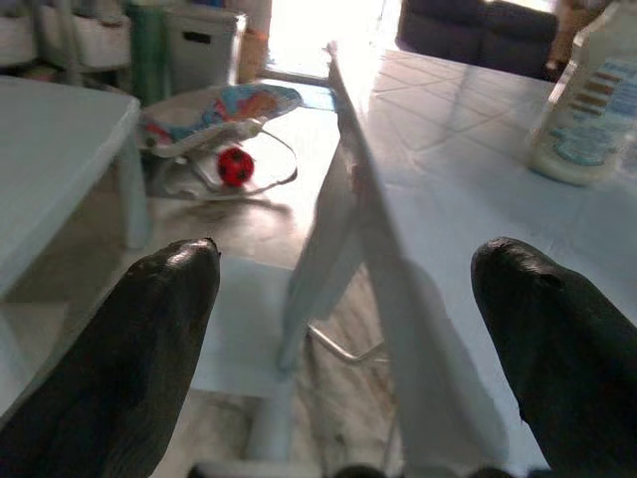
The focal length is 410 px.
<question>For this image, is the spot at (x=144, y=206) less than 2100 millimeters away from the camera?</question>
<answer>yes</answer>
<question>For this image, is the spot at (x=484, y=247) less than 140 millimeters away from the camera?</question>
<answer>yes</answer>
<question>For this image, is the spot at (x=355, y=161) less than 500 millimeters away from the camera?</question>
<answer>yes</answer>
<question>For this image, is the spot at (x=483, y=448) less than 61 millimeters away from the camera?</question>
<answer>no</answer>
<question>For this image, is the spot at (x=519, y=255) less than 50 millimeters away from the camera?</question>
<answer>no</answer>
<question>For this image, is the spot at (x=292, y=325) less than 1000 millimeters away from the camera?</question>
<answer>yes</answer>
